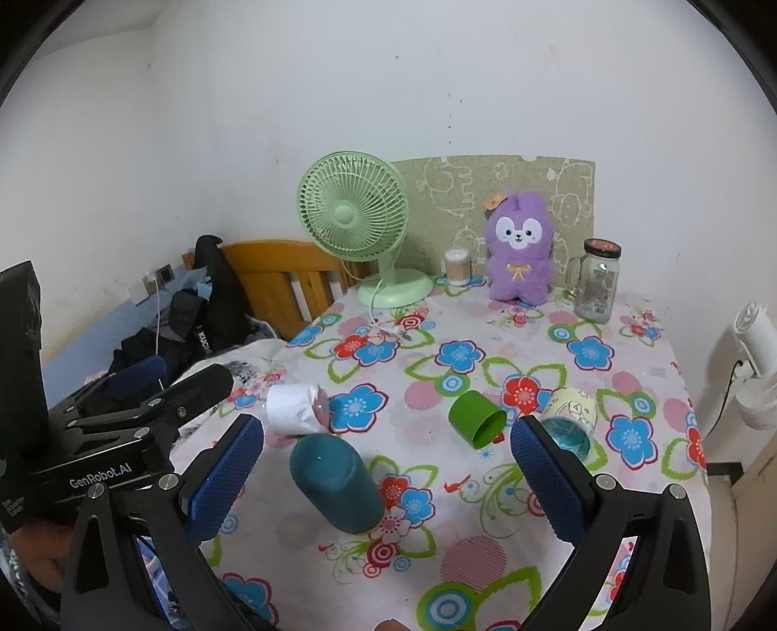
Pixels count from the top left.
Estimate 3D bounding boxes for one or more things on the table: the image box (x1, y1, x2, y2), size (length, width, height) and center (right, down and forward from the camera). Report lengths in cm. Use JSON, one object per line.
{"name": "teal cylindrical bottle", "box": [289, 434, 385, 534], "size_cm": [6.1, 5.0, 11.0], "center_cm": [-4.1, 15.9, 22.7]}
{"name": "green plastic cup", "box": [448, 390, 507, 449], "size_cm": [5.7, 4.4, 5.1], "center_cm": [10.2, 11.7, 31.6]}

